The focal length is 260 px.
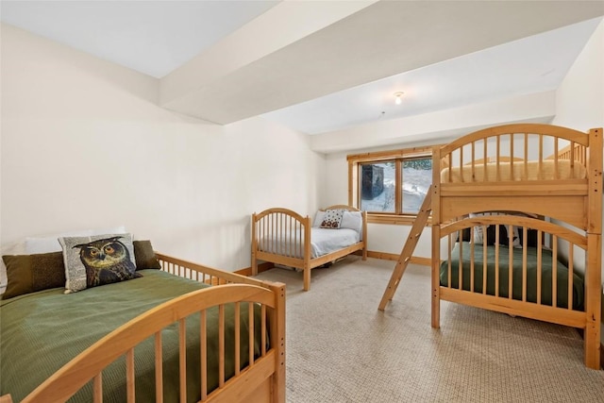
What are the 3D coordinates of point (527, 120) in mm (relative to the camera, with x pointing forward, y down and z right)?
(3037, -949, 2633)

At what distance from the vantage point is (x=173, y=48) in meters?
2.09

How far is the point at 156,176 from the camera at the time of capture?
2.57m

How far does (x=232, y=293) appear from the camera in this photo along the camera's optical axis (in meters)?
1.01

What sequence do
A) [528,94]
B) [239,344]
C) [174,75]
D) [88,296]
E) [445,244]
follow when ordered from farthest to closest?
[445,244]
[528,94]
[174,75]
[88,296]
[239,344]

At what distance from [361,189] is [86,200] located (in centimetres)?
401

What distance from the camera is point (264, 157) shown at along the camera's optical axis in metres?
3.82

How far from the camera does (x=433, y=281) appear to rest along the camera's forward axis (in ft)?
6.93

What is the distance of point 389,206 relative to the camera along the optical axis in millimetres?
4527

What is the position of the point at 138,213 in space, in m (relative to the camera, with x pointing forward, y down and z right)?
(2.44, 0.12, -1.54)

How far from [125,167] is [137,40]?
1051 millimetres

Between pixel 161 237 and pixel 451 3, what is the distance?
2.85 metres

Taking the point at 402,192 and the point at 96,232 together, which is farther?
the point at 402,192

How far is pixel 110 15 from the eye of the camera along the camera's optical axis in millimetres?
1721

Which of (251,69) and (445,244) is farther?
(445,244)

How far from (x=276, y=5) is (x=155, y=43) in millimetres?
1055

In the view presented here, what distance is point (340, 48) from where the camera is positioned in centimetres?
161

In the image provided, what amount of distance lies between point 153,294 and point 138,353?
2.23 feet

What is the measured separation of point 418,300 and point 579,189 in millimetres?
1590

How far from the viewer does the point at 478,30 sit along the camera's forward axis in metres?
1.45

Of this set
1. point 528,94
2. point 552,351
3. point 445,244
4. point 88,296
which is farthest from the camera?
point 445,244

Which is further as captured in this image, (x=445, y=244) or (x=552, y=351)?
(x=445, y=244)

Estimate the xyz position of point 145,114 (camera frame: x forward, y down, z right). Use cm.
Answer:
(249, -83, -150)
